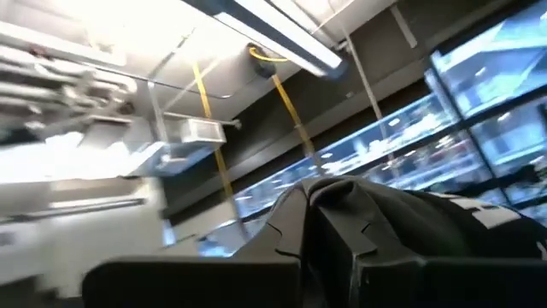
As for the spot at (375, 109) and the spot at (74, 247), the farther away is the spot at (74, 247).
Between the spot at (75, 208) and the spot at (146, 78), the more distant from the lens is the spot at (75, 208).
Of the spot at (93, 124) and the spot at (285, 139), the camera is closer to the spot at (93, 124).
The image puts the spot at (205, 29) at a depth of 6.9 feet.
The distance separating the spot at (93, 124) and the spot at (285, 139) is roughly 6.2 feet.
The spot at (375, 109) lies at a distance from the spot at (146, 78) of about 7.2 feet.
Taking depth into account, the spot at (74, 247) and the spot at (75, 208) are 1.6 feet apart.
